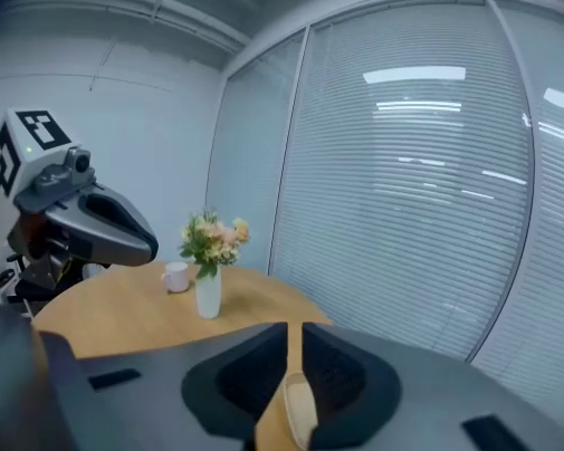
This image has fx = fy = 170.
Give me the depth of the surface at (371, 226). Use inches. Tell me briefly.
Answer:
The distance from the camera to the surface at (371, 226) is 23.7 in.
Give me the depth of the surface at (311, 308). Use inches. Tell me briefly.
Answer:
The distance from the camera to the surface at (311, 308) is 23.6 in.
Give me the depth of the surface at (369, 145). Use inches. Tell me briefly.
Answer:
The distance from the camera to the surface at (369, 145) is 23.7 in.
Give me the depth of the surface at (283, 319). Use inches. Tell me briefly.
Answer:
The distance from the camera to the surface at (283, 319) is 20.0 in.
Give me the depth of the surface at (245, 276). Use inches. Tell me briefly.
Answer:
The distance from the camera to the surface at (245, 276) is 31.4 in.
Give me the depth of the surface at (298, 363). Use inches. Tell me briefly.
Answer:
The distance from the camera to the surface at (298, 363) is 13.2 in.
